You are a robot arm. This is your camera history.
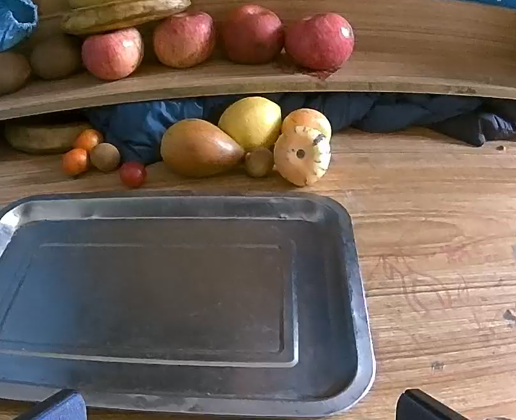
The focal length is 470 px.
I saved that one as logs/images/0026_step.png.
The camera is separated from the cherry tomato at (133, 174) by 0.423 metres.
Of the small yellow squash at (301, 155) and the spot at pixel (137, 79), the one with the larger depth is the spot at pixel (137, 79).
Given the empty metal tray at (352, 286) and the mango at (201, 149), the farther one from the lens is the mango.
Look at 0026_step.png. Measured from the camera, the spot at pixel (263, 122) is 0.438 metres away.
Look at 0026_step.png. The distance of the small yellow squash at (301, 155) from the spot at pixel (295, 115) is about 0.057 metres.
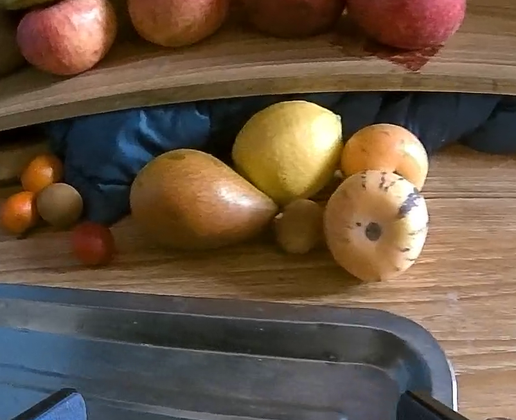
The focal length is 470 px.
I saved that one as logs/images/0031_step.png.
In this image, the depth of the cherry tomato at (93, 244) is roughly 0.252 metres.
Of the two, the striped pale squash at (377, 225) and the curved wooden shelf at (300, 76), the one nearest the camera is the striped pale squash.
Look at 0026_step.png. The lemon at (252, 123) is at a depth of 0.436 metres.
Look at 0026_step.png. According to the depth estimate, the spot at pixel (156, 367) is 0.275 metres from the camera.
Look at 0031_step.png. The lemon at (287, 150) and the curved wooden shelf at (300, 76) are 0.044 metres apart.
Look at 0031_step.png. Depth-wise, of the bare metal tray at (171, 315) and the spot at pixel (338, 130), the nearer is the bare metal tray at (171, 315).
